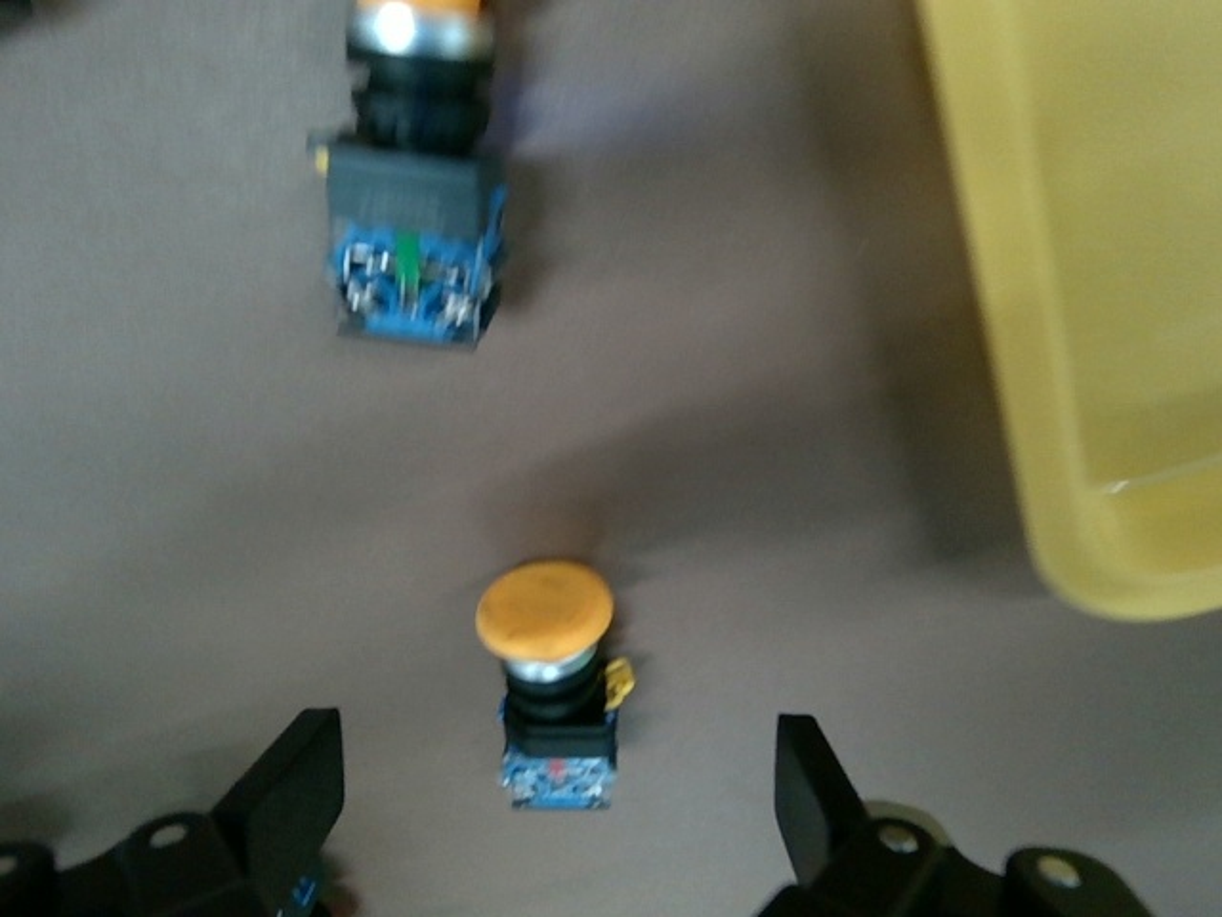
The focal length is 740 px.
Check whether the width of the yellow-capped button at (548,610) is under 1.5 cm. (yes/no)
No
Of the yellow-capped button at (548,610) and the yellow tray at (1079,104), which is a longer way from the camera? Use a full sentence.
Comparing the yellow tray at (1079,104) and the yellow-capped button at (548,610), the more distant object is the yellow-capped button.
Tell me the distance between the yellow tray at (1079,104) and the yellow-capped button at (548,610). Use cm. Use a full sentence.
distance from the yellow tray at (1079,104) to the yellow-capped button at (548,610) is roughly 17.6 cm
